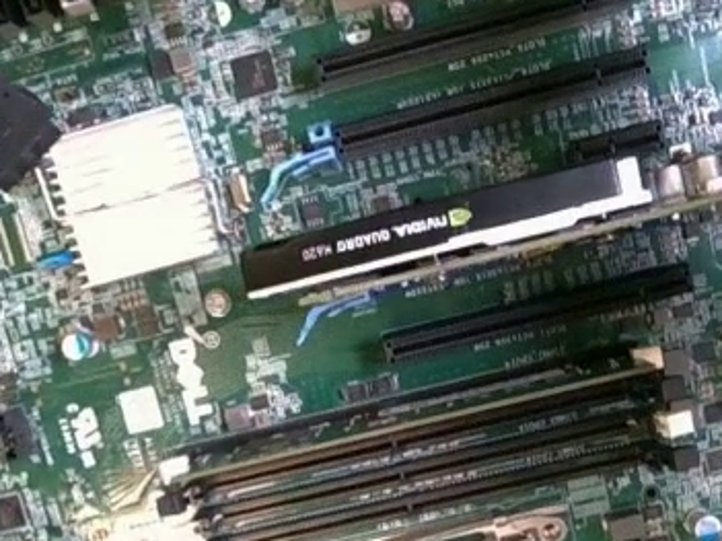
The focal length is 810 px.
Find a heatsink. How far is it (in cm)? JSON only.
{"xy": [124, 182], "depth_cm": 23.7}
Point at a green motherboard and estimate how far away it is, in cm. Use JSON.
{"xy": [105, 381], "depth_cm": 25.6}
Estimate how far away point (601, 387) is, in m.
0.243
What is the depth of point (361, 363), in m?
0.250
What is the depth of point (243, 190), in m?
0.242
